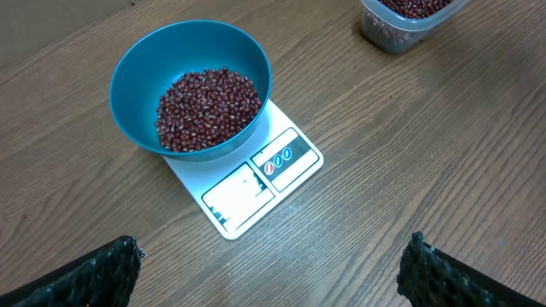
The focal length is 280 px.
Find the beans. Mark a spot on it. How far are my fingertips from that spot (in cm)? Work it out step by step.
Where the fingertips would meet: pixel (271, 252), depth ≈ 9.5 cm
Beans: pixel (207, 107), depth ≈ 32.2 cm
Ahead = object depth - fingertip depth = 32.2 - 9.5 = 22.7 cm
Right of the fingertips ≈ -7.6 cm
Down from the fingertips ≈ -8.8 cm
Straight-line distance = √(ahead² + right² + down²) = √(22.7² + (-7.6)² + (-8.8)²) = 25.5 cm
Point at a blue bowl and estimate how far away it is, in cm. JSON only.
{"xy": [140, 69], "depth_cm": 31.5}
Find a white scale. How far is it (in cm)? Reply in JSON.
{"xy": [255, 184], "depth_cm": 32.7}
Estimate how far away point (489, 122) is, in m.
0.375
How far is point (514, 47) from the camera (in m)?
0.426
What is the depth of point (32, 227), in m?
0.330
